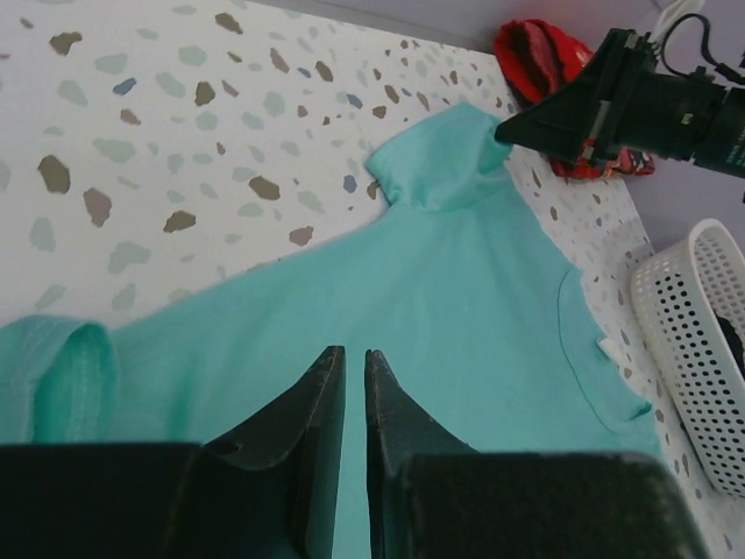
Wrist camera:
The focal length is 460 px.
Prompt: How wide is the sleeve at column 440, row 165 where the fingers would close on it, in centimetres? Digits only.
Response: 8.6

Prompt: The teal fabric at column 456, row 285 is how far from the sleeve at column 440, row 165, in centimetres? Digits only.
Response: 10.6

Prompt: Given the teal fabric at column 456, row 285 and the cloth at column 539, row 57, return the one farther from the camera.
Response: cloth

